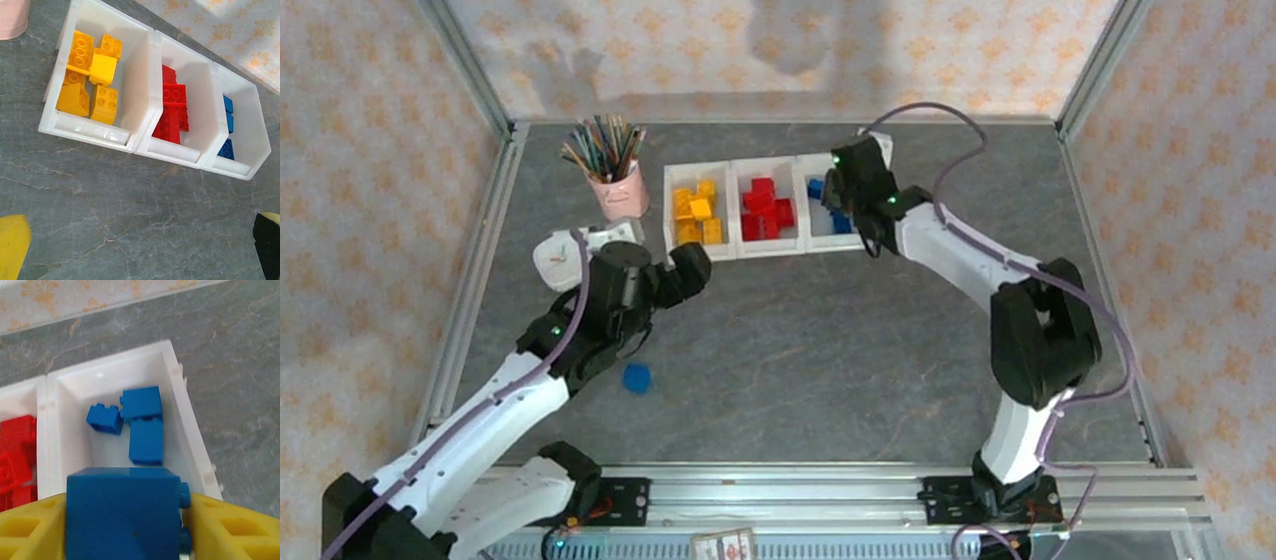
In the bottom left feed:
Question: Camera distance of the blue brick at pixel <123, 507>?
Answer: Approx. 7.3 centimeters

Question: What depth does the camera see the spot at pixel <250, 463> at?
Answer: Approx. 23.0 centimeters

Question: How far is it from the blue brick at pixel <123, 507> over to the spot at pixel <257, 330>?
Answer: Approx. 29.5 centimeters

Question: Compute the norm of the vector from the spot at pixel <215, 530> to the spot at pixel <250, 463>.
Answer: Approx. 18.9 centimeters

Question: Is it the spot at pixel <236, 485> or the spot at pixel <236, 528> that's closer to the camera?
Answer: The spot at pixel <236, 528>

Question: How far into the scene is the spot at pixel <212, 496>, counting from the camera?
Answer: Approx. 15.3 centimeters

